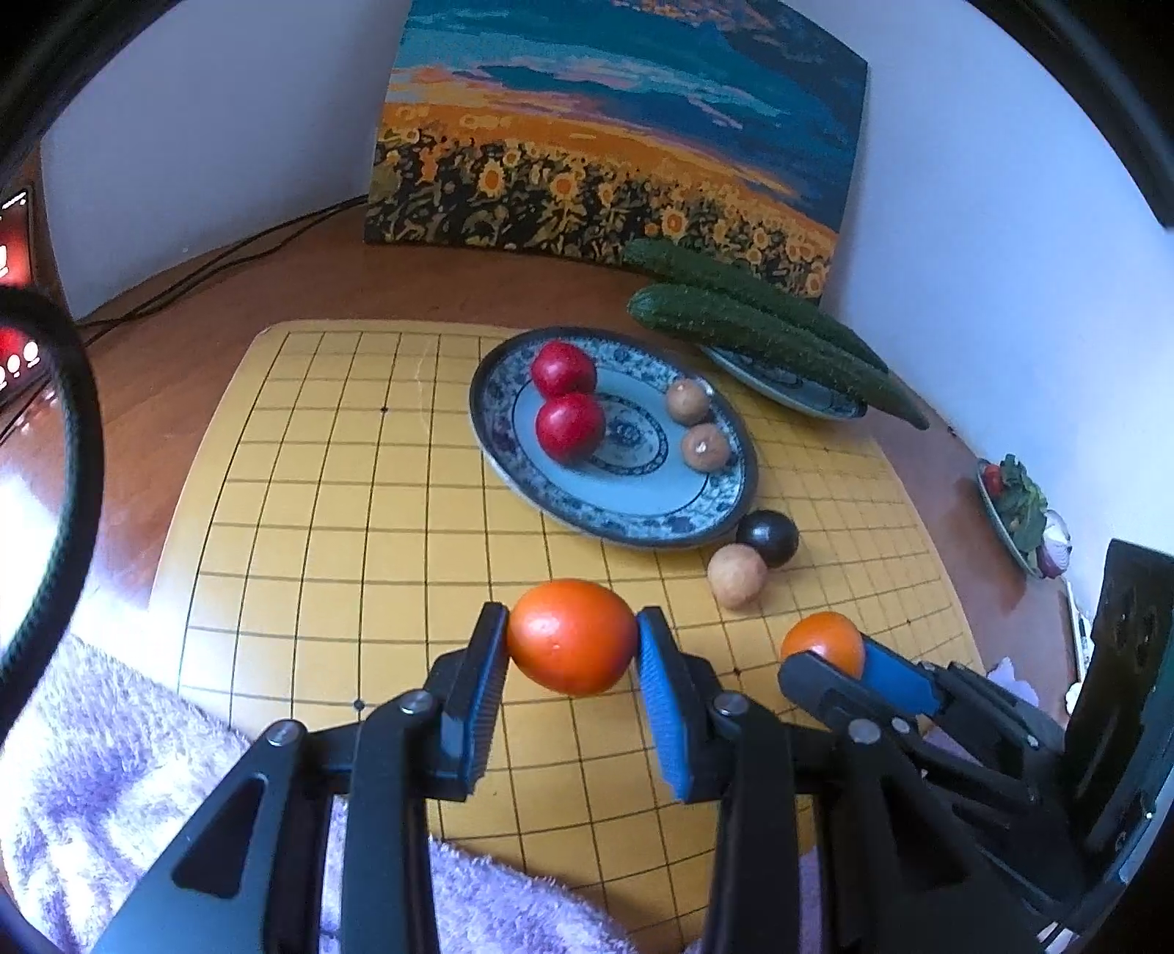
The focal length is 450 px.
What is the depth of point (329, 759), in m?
0.064
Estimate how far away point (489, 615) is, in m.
0.112
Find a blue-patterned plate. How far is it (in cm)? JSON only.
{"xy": [637, 494], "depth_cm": 20.2}
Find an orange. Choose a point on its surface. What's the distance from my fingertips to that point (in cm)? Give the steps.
Where the fingertips would meet: pixel (567, 614), depth: about 13.1 cm
Orange: pixel (572, 637), depth: about 10.4 cm
Ahead = object depth - fingertip depth = 10.4 - 13.1 = -2.7 cm
Right of the fingertips: about 0.1 cm
Down from the fingertips: about -0.1 cm
Distance = sqrt(ahead^2 + right^2 + down^2) = sqrt((-2.7)^2 + 0.1^2 + (-0.1)^2) = 2.7 cm
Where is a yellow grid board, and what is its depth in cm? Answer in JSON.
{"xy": [340, 541], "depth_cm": 15.5}
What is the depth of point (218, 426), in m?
0.168
